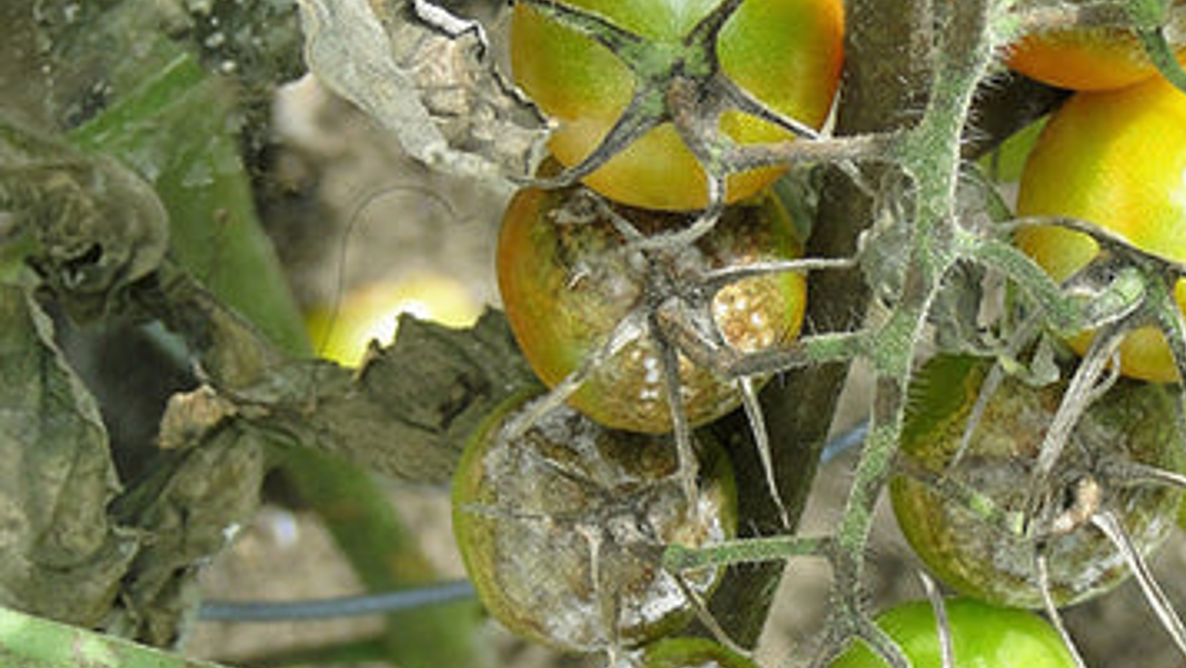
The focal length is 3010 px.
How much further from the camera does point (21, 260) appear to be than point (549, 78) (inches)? 3.6 in
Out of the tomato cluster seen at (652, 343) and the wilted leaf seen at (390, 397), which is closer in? The tomato cluster
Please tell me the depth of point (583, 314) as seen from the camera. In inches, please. 13.9 in
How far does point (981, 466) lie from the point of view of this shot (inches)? 14.5 in
